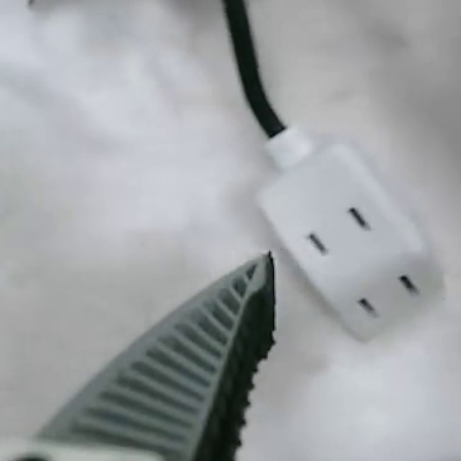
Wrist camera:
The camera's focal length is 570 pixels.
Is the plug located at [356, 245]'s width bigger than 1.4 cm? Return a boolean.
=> true
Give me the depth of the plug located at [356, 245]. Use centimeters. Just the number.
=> 14.6
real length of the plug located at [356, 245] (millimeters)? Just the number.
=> 59
